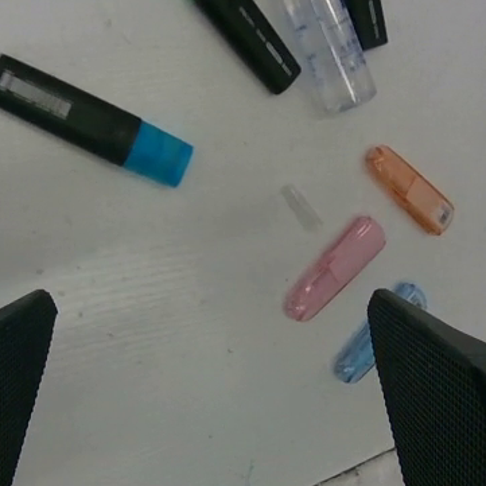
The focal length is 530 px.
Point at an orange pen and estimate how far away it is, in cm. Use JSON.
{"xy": [411, 191], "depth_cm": 35.9}
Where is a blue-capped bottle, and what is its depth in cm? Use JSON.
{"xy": [315, 10], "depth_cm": 29.9}
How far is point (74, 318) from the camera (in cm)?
27.8
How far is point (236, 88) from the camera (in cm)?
30.7
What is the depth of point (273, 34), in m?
0.30
